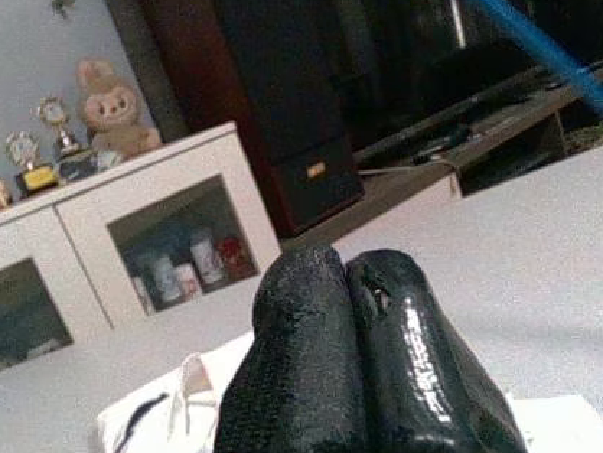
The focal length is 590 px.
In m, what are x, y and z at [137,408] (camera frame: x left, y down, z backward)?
(0.117, 0.131, -0.419)

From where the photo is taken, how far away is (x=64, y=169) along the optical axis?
3.354 ft

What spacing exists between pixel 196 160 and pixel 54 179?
1.011 ft

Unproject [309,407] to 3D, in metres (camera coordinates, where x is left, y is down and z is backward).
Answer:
(-0.001, 0.019, -0.061)

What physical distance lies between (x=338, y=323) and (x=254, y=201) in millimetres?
1043

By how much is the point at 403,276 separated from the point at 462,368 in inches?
0.69

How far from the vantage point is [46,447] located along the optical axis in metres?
0.491

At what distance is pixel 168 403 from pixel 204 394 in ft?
0.082

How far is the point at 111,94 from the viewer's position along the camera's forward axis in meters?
1.225

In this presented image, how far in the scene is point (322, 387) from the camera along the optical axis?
0.063m

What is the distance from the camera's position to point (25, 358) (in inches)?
35.62

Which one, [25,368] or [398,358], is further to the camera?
[25,368]

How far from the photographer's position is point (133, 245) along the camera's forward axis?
3.312 feet

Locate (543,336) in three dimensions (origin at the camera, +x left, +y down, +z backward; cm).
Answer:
(-16.0, 7.3, -38.7)

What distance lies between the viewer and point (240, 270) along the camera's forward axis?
1.143m

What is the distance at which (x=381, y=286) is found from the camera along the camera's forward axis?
3.16 inches

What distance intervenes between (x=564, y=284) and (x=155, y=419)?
1.034 feet

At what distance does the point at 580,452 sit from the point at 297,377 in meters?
0.266

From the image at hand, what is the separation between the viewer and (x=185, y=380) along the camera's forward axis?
0.409 metres
